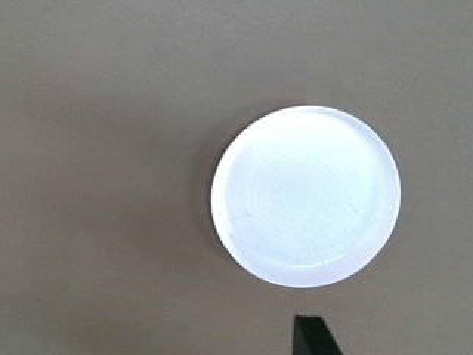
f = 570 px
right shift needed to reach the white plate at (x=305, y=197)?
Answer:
Yes.
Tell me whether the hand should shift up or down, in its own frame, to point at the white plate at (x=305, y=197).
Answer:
Down.
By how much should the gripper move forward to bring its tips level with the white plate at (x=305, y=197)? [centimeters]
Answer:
About 39.8 cm.
